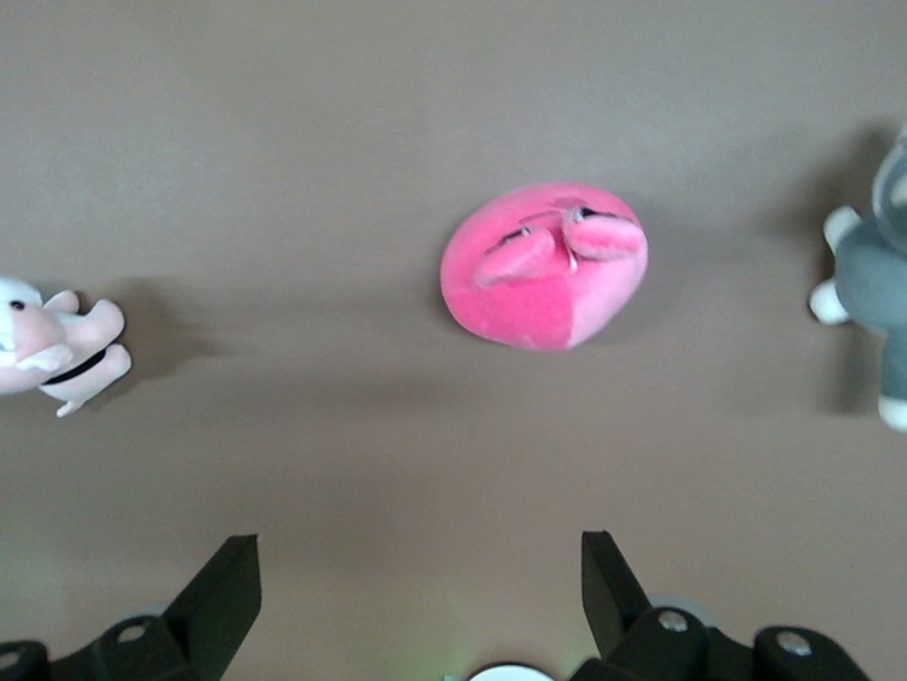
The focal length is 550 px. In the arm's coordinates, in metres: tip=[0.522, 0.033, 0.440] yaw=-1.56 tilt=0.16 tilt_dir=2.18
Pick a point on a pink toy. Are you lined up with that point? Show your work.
Pink toy: at (505, 294)
Spot straight below the gripper: (490, 331)
Gap right in the picture ≈ 0.014 m
Gap up in the picture ≈ 0.039 m
Picture right, in the arm's axes = (cos(yaw), sin(yaw)) = (cos(-1.56), sin(-1.56)) = (0.011, -1.000)
Picture up, in the arm's axes = (-sin(yaw), cos(yaw)) = (1.000, 0.011)
Move = gap right × picture right + gap up × picture up = 0.014 × (0.011, -1.000) + 0.039 × (1.000, 0.011) = (0.039, -0.014) m
Target = tip + move = (0.522, 0.033) + (0.039, -0.014) = (0.561, 0.019) m
Distance to move = √(0.039² + (-0.014)²) = 0.041 m
Lined up (within 0.02 m)? 0.041 ≥ 0.02, so no
